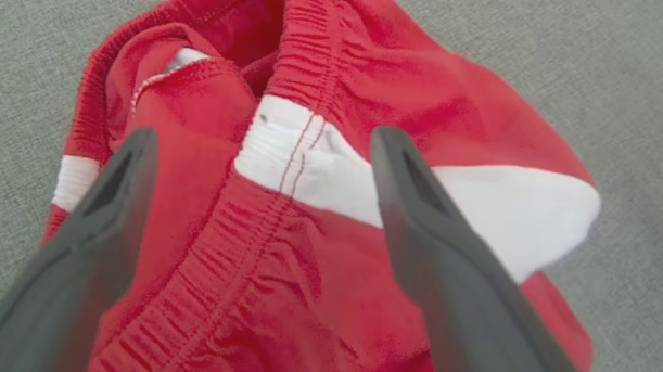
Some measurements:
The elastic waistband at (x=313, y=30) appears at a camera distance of 0.152 m.
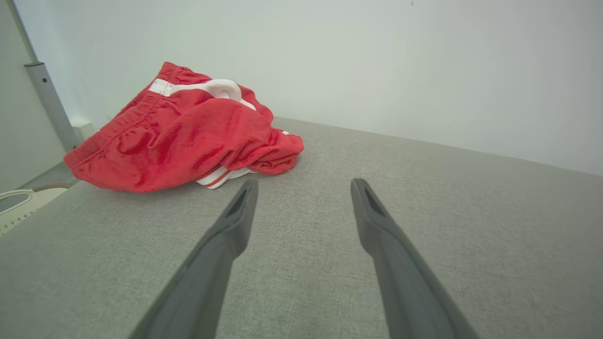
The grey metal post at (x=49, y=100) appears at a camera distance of 0.657 m.
